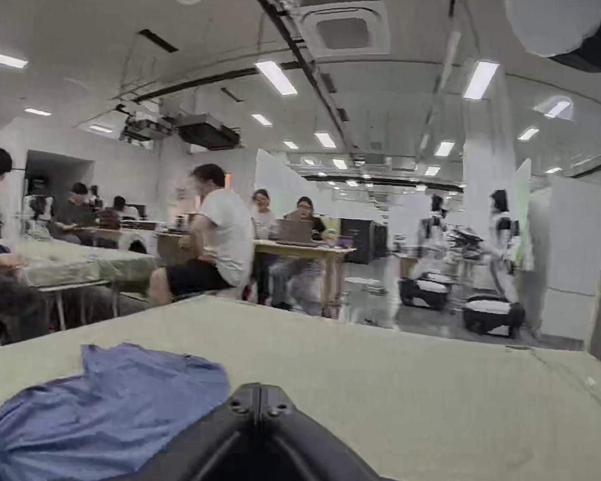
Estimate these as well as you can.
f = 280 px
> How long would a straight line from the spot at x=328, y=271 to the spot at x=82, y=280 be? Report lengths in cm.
168.1
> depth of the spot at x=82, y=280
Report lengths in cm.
138.9
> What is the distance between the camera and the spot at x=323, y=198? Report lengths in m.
8.860
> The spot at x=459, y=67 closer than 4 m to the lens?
No
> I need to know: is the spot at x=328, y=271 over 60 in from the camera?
Yes
